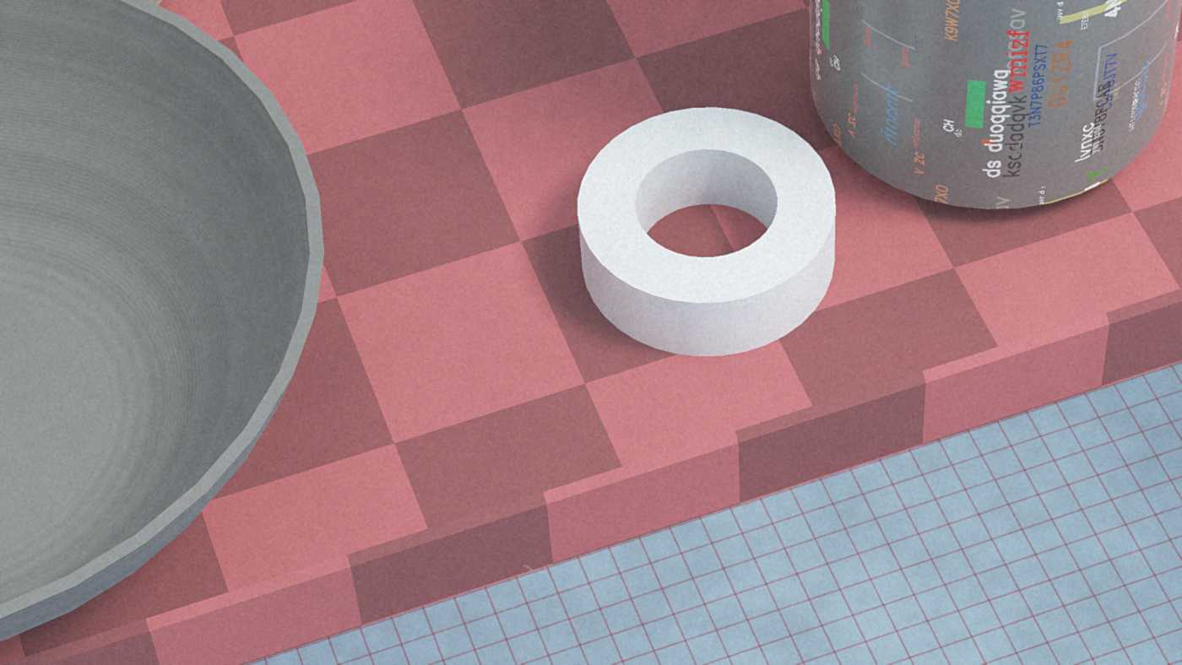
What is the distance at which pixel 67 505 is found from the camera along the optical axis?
2.170 feet

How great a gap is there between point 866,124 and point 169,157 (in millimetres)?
157

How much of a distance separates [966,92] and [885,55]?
0.020 meters

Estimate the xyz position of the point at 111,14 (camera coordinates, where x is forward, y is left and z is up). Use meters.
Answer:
(0.687, 0.107, 0.071)

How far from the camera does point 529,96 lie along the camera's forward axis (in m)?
0.735

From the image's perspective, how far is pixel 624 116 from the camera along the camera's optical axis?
2.392 ft

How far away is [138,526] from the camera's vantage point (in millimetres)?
644

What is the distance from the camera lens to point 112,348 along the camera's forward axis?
0.687m

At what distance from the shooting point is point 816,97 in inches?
28.18

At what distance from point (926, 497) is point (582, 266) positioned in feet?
3.706

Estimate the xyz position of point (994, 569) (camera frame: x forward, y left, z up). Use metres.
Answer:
(1.773, -0.233, -0.137)

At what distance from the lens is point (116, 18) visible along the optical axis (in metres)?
0.687

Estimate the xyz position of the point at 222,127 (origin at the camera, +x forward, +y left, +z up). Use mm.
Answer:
(677, 81, 45)

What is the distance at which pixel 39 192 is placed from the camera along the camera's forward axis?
2.311 feet

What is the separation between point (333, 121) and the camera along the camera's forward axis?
733mm

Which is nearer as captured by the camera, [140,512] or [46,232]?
[140,512]

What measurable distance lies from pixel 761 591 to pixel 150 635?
1143mm

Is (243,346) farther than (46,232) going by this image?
No

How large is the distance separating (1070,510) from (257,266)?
1.190m
